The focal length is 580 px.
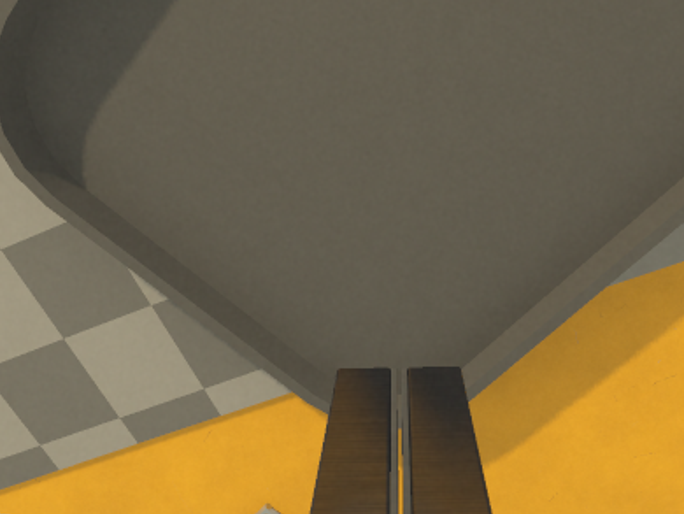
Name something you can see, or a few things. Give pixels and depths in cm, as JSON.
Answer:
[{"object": "tray", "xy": [442, 58], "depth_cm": 18.3}]

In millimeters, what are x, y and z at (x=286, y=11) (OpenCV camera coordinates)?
(-17, -78, 186)

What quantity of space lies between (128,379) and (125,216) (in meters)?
0.074

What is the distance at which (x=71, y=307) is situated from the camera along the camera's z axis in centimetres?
24.5

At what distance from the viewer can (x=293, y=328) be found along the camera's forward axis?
230 mm

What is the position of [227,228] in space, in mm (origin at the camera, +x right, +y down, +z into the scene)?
(-41, -10, 218)

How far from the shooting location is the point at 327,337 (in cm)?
23.0

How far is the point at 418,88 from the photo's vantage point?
18.8 cm

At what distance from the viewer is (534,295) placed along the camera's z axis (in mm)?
210

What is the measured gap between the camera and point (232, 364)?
245mm

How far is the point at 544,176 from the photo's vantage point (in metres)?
0.192

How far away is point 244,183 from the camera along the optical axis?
210 millimetres
